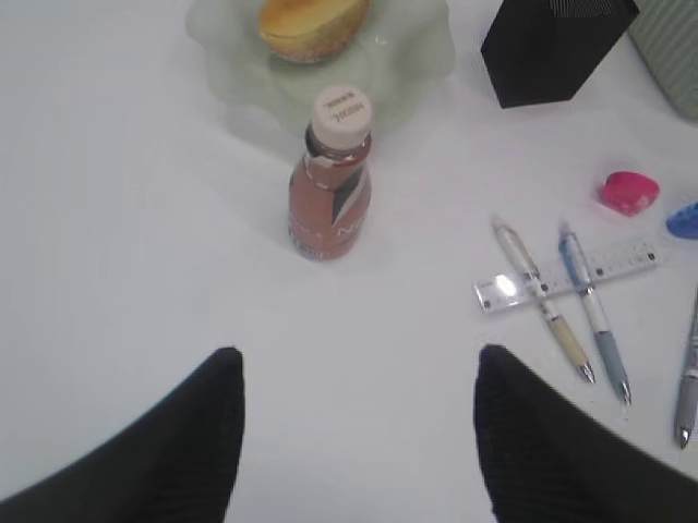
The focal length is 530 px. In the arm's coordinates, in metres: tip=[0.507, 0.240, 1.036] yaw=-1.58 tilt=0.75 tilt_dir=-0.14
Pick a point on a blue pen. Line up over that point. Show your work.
Blue pen: at (575, 260)
Spot straight below the gripper: (306, 433)
Offset right in the picture ≈ 0.211 m
Offset up in the picture ≈ 0.133 m
Picture right, in the arm's axes = (cos(yaw), sin(yaw)) = (cos(-1.58), sin(-1.58)) = (-0.009, -1.000)
Picture up, in the arm's axes = (-sin(yaw), cos(yaw)) = (1.000, -0.009)
Move = offset right × picture right + offset up × picture up = 0.211 × (-0.009, -1.000) + 0.133 × (1.000, -0.009) = (0.131, -0.212) m
New position = tip + move = (0.507, 0.240) + (0.131, -0.212) = (0.638, 0.028) m
Length of the move = √(0.131² + (-0.212)²) = 0.249 m
Lined up before moving (within 0.02 m)? 0.249 ≥ 0.02, so no
